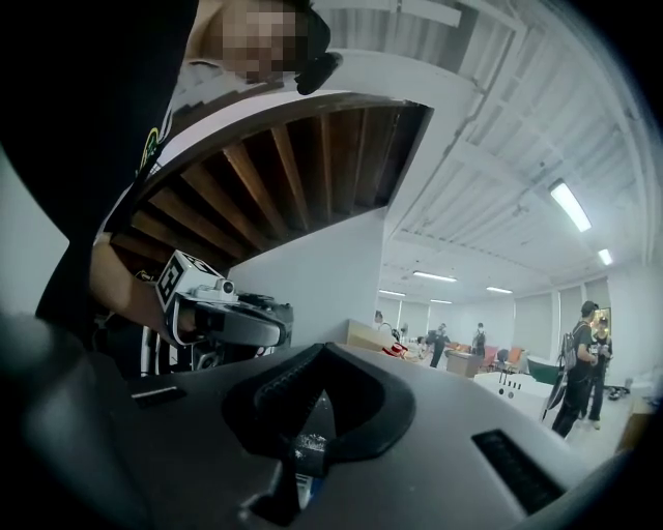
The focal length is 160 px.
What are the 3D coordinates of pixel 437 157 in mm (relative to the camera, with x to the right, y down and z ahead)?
(855, -857, 972)

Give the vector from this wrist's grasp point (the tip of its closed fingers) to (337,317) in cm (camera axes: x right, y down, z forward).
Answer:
(7.0, 52.0, 152.9)

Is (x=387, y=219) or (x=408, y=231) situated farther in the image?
(x=408, y=231)

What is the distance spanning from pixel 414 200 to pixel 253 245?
1.83m

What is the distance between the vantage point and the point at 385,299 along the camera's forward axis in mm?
5265

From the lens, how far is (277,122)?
606mm

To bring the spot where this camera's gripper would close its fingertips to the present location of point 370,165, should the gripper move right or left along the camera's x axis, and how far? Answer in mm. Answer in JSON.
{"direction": "right", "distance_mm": 357}

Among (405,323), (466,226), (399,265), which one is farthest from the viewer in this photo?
(405,323)

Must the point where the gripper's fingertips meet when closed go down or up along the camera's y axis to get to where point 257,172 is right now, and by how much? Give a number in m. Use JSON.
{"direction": "up", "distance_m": 0.707}

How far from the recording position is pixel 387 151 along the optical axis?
1077 millimetres

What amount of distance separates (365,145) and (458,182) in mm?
1153

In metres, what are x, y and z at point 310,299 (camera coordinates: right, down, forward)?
(-0.228, 0.385, 1.661)

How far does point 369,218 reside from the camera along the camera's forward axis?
74.45 inches

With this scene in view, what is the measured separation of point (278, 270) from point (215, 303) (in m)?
1.59

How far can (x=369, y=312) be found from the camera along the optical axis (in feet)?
5.49

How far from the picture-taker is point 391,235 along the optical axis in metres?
2.30

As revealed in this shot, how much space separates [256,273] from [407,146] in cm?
199.9

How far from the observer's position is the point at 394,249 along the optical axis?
3.06m

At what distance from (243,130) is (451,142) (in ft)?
4.46

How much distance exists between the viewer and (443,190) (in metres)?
1.50

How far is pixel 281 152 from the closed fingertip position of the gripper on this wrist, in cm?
105.4

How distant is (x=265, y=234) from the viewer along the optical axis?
163.1 cm

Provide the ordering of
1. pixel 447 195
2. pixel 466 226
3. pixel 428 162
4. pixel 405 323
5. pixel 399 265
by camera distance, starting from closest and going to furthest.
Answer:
pixel 428 162 → pixel 447 195 → pixel 466 226 → pixel 399 265 → pixel 405 323

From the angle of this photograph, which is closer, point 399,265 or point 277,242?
point 277,242

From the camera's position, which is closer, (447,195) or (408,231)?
(447,195)

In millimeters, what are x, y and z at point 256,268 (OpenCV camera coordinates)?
(-867, 51, 1709)

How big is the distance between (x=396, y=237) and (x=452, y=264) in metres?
1.88
